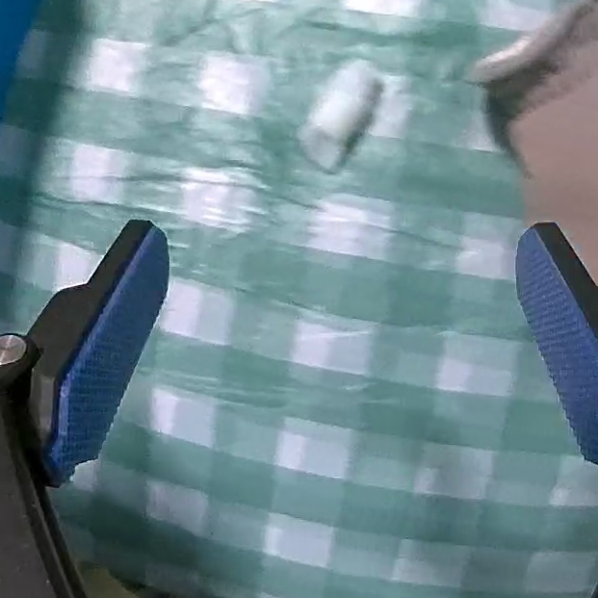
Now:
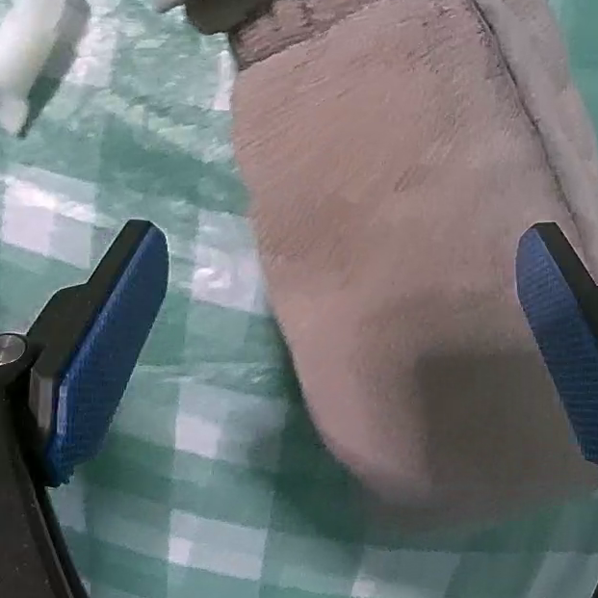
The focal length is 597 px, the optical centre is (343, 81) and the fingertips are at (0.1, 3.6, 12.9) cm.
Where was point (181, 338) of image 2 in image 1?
[447, 302]
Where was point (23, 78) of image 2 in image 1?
[346, 133]
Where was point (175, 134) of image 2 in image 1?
[448, 166]
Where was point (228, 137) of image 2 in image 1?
[484, 165]
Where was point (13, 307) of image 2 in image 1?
[318, 297]
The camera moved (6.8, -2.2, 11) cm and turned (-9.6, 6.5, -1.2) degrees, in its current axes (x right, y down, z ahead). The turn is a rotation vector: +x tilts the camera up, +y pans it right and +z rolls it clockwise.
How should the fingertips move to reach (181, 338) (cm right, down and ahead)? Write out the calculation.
Same point in image 1: (447, 302)
Lens distortion: too large to triangulate
Depth by eye: about 17.1 cm
Right of the camera: about -5.1 cm
Down from the camera: about 8.1 cm
Offset = (right, down, depth) - fingertips = (-5.1, 8.1, 17.1) - (0.1, 3.6, 12.9) = (-5.2, 4.5, 4.2) cm
Between the fingers? no
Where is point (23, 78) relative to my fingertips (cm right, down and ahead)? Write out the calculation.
Same point in image 1: (346, 133)
Lens distortion: too large to triangulate
Depth by eye: about 16.8 cm
Right of the camera: about -10.1 cm
Down from the camera: about -0.1 cm
Offset = (right, down, depth) - fingertips = (-10.1, -0.1, 16.8) - (0.1, 3.6, 12.9) = (-10.2, -3.7, 3.9) cm
Between the fingers? no
